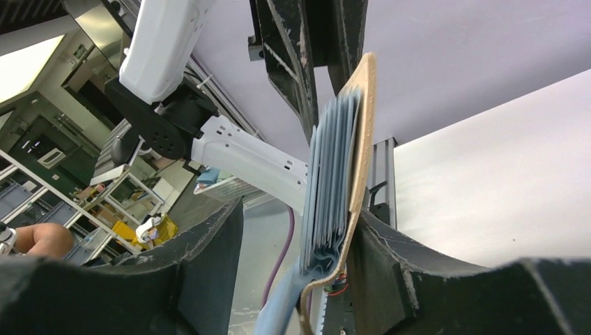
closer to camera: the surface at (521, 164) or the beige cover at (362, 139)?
The beige cover at (362, 139).
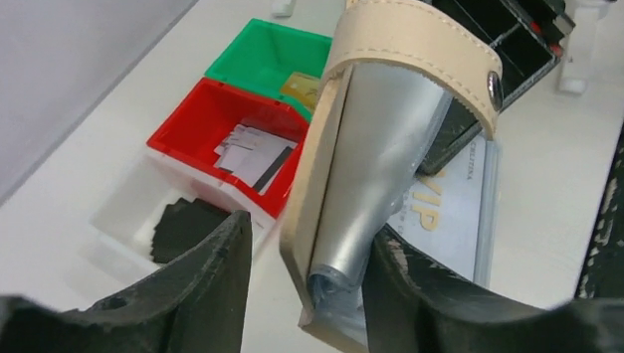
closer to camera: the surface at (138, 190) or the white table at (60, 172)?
The surface at (138, 190).
